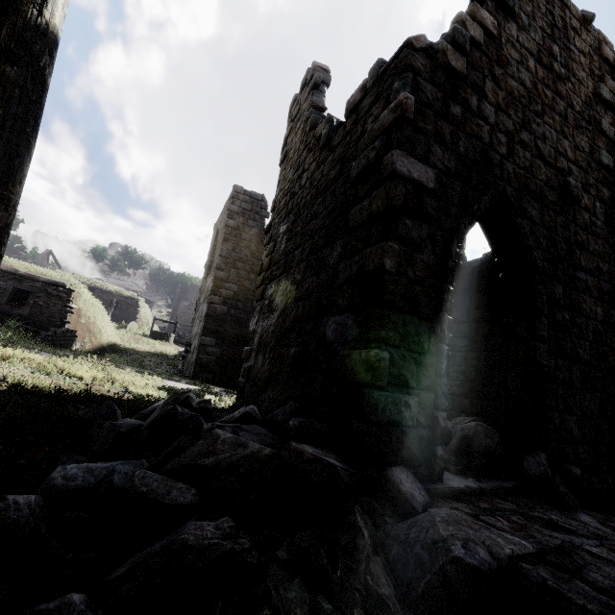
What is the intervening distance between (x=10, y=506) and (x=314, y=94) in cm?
975

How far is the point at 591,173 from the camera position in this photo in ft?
19.9

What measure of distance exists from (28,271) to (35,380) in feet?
45.2

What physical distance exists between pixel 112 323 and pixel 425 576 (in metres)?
29.5

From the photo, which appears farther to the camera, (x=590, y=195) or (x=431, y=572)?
(x=590, y=195)

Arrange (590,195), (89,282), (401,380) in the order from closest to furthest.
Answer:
(401,380) → (590,195) → (89,282)

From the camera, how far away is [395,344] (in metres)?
3.47

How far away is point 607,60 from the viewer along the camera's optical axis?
23.1 ft

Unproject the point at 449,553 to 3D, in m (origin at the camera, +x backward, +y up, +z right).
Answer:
(-2.20, -1.75, 1.01)

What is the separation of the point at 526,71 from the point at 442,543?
735 centimetres

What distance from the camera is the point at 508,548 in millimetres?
2314

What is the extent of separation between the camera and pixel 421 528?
2.42 meters

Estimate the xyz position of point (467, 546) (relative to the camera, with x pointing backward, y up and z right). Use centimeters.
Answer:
(-224, -174, 116)

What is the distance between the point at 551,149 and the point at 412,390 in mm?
5320

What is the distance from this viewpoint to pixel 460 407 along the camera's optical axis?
27.7 feet

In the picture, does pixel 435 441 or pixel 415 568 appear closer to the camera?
pixel 415 568

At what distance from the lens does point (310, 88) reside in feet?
27.7

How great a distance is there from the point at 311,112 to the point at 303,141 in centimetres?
71

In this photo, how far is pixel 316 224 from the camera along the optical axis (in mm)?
5844

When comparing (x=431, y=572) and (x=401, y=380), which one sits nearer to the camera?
(x=431, y=572)

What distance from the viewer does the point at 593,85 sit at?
21.7ft

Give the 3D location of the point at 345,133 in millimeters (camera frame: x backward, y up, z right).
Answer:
(-5559, 3153, 686)

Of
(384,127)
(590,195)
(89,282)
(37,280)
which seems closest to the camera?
(384,127)
